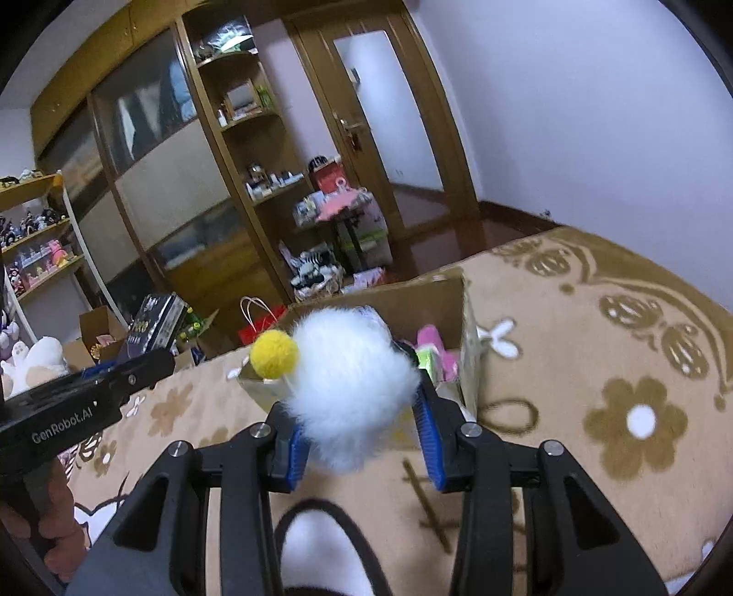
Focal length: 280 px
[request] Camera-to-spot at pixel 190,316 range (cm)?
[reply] 116.7 cm.
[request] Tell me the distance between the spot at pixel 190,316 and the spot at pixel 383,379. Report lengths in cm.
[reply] 137.1 cm.
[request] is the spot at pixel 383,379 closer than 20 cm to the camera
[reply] Yes.
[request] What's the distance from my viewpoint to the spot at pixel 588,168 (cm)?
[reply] 89.3 cm.
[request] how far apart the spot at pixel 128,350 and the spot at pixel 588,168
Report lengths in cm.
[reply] 156.0 cm.
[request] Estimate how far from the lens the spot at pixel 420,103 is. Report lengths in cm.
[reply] 164.7 cm.
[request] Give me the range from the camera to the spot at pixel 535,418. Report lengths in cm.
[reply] 22.3 cm.
